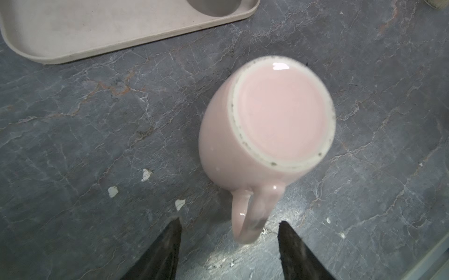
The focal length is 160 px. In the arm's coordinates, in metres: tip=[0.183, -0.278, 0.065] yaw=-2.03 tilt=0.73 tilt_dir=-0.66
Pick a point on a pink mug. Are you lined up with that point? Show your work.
Pink mug: pixel (267, 130)
Going straight down, the gripper lands at: (216, 210)
Error right in the image ≈ 0.008 m
Error up in the image ≈ 0.045 m
Image right, in the arm's axes = (cos(yaw), sin(yaw)) = (cos(-2.03), sin(-2.03)) = (-0.443, -0.896)
Image up, in the arm's axes = (-sin(yaw), cos(yaw)) = (0.896, -0.443)
Move = error right × image right + error up × image up = 0.008 × (-0.443, -0.896) + 0.045 × (0.896, -0.443) = (0.037, -0.027) m
New position = tip + move = (0.183, -0.278) + (0.037, -0.027) = (0.220, -0.305) m
Distance to move = √(0.037² + (-0.027)²) = 0.046 m
Lined up (within 0.02 m)? 0.046 ≥ 0.02, so no
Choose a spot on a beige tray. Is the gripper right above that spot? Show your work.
Beige tray: pixel (55, 31)
Going straight down, the gripper lands at: (216, 210)
Error right in the image ≈ -0.168 m
Error up in the image ≈ 0.164 m
Image right, in the arm's axes = (cos(yaw), sin(yaw)) = (cos(-2.03), sin(-2.03)) = (-0.443, -0.896)
Image up, in the arm's axes = (-sin(yaw), cos(yaw)) = (0.896, -0.443)
Move = error right × image right + error up × image up = -0.168 × (-0.443, -0.896) + 0.164 × (0.896, -0.443) = (0.221, 0.078) m
New position = tip + move = (0.183, -0.278) + (0.221, 0.078) = (0.404, -0.200) m
Distance to move = √(0.221² + 0.078²) = 0.234 m
Lined up (within 0.02 m)? 0.234 ≥ 0.02, so no
